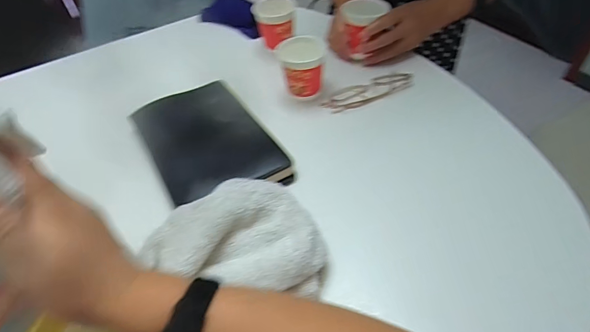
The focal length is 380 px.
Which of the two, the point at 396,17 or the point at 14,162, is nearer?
the point at 14,162

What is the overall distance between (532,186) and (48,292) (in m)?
0.48

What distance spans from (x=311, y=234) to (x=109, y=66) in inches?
23.60

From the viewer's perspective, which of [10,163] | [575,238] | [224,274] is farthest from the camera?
[575,238]

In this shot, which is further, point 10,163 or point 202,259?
point 202,259

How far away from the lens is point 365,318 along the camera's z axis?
0.28m

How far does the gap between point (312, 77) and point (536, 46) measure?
2.21 metres

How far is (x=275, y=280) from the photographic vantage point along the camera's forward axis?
0.33 m

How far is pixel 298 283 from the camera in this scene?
1.098 ft

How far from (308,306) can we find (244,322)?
0.05 metres

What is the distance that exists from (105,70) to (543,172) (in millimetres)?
748

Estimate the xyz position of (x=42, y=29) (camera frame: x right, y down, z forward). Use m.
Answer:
(-1.178, -0.634, 1.788)

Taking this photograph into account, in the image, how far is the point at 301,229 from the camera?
0.35 metres

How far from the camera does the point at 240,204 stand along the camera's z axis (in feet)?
1.16

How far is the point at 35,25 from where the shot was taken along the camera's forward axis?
1768mm

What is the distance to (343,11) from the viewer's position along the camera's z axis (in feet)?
1.96

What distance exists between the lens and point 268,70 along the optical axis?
710 mm

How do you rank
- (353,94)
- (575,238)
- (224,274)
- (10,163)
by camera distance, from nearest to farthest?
(10,163), (224,274), (575,238), (353,94)

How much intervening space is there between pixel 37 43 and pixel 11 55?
121 millimetres

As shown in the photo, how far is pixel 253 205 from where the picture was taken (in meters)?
0.36

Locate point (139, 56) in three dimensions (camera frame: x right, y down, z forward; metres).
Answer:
(-0.302, -0.212, 0.740)

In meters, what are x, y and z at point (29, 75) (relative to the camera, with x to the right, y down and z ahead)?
(-0.485, -0.166, 0.701)

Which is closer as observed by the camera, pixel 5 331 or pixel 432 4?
pixel 5 331
